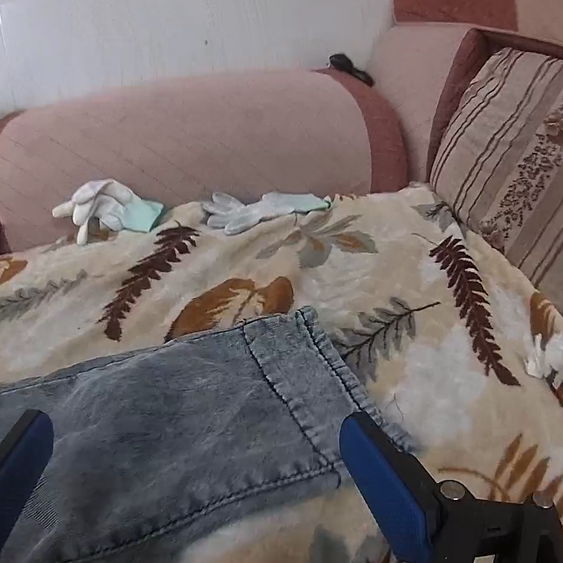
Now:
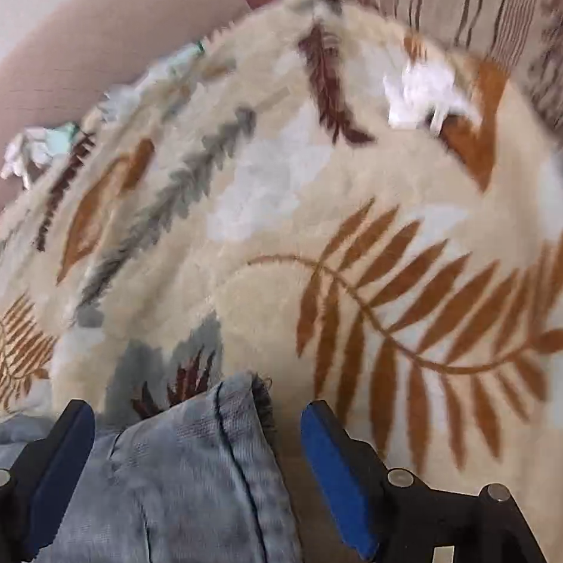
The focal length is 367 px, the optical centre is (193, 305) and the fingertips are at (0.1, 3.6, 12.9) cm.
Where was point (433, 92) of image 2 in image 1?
out of view
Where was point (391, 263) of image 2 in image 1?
[535, 486]
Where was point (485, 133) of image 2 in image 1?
out of view
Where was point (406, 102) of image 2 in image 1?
[538, 355]
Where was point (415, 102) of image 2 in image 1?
[548, 359]
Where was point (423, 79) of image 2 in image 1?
out of view
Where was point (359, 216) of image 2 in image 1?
[514, 447]
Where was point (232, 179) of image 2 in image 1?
[404, 375]
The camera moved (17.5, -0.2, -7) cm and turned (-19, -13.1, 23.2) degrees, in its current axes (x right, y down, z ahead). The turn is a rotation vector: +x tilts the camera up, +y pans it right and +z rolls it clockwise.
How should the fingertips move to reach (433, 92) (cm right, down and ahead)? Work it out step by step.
Same point in image 1: out of view, so can't triangulate
Depth by eye ≈ 16.0 cm
Right of the camera ≈ 14.7 cm
Down from the camera ≈ -13.0 cm
From the fingertips = (right, down, depth) - fingertips = (14.7, -13.0, 16.0) - (0.1, 3.6, 12.9) = (14.6, -16.6, 3.1) cm
If I closed now, would that point be between the fingertips? no
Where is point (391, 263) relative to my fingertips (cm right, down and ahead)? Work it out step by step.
Same point in image 1: (535, 486)
Lens distortion: too large to triangulate
Depth by eye ≈ 16.5 cm
Right of the camera ≈ 10.0 cm
Down from the camera ≈ -2.1 cm
From the fingertips = (right, down, depth) - fingertips = (10.0, -2.1, 16.5) - (0.1, 3.6, 12.9) = (9.9, -5.7, 3.6) cm
If I closed now, would that point be between the fingertips? no
